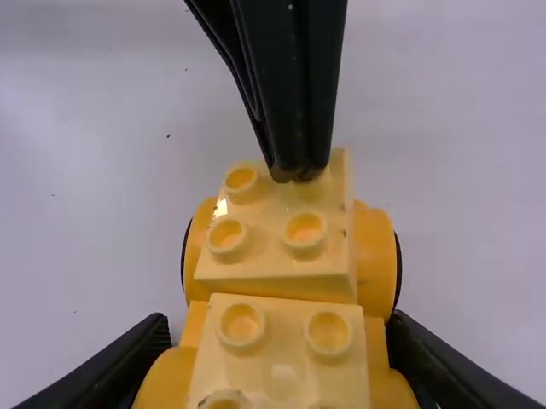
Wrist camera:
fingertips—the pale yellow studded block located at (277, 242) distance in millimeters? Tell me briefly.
About 34 mm.
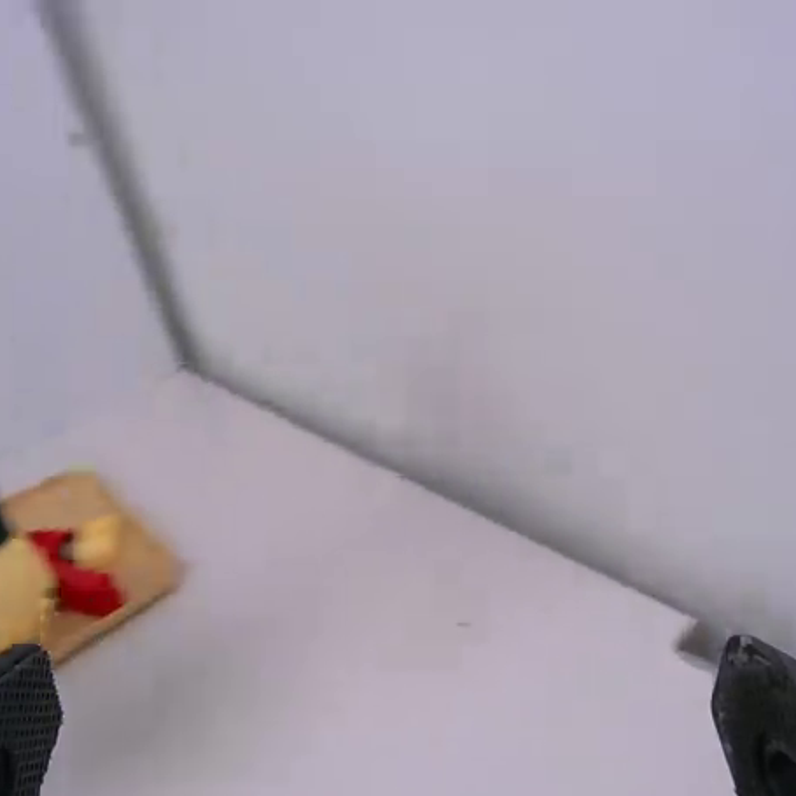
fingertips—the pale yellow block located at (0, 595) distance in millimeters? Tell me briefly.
About 219 mm.
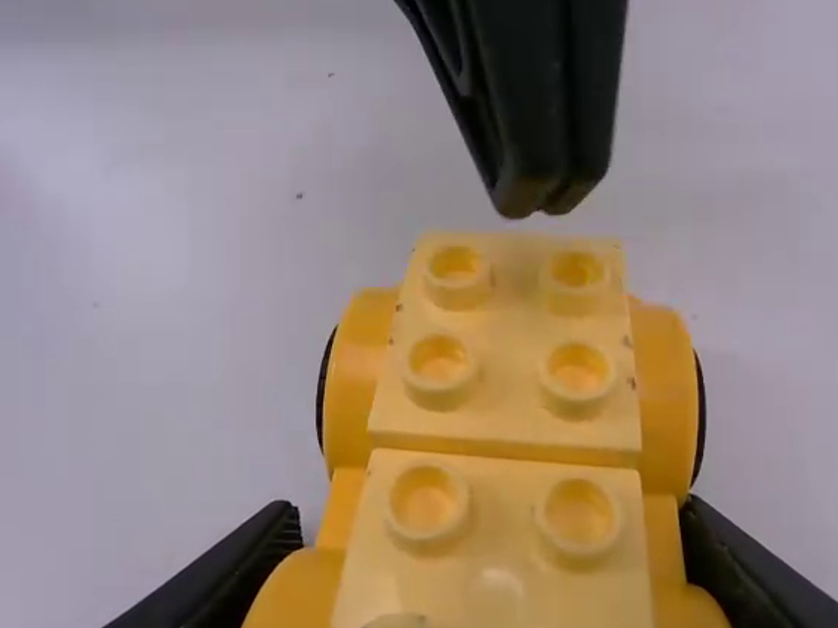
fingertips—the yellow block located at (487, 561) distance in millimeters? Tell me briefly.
About 33 mm.
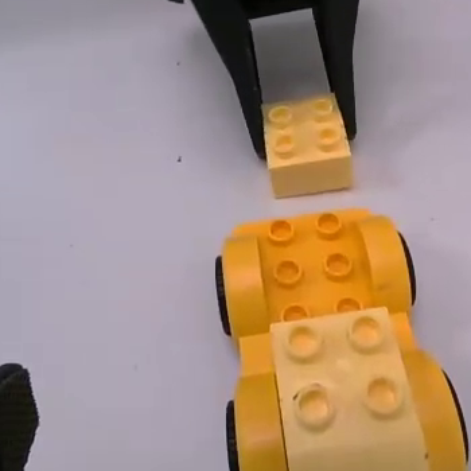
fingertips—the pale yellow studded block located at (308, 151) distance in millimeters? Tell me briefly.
About 123 mm.
